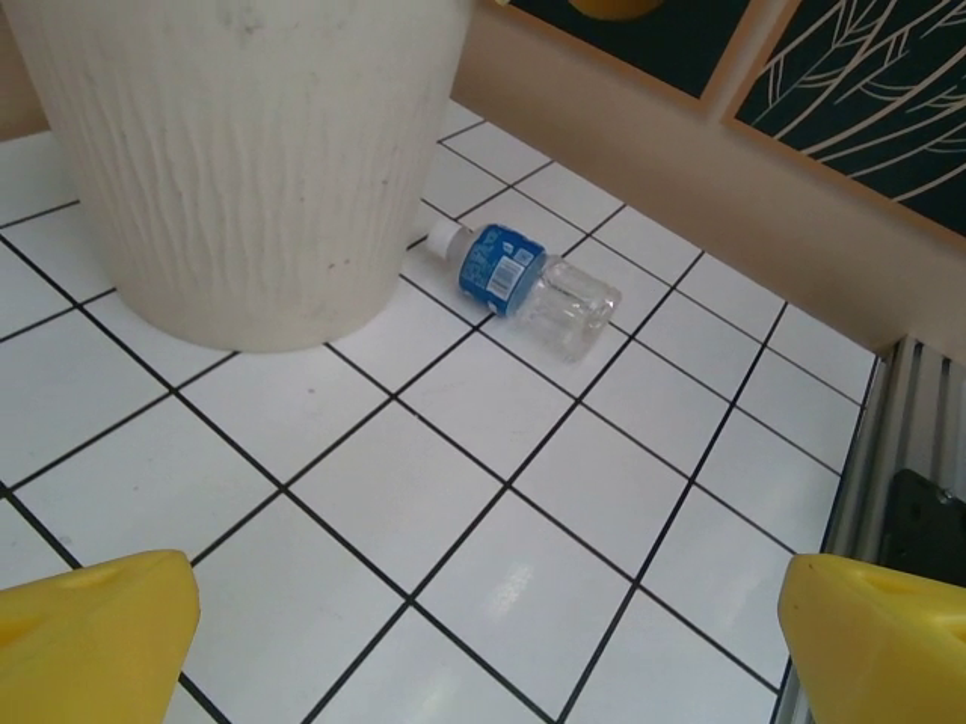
Euclidean distance, fingertips → the stray bottle seen at column 521, row 279? A rough figure will do.
About 37 cm.
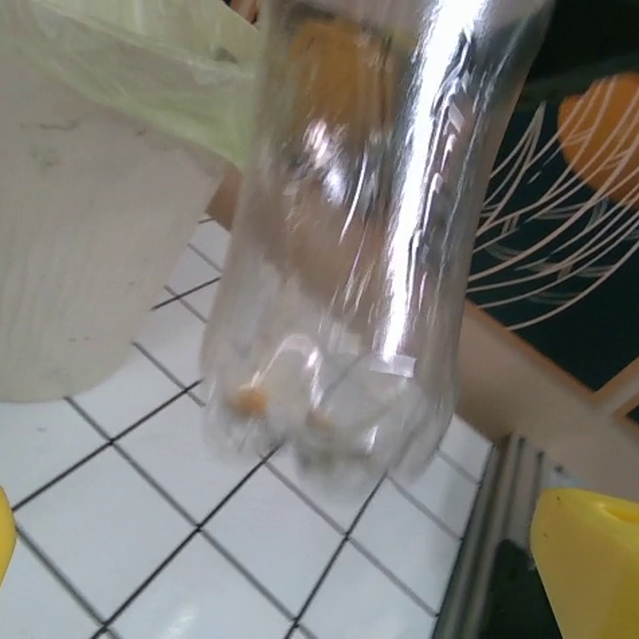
Euclidean distance, fingertips → the bin seen at column 11, row 208? A rough figure will do.
About 26 cm.
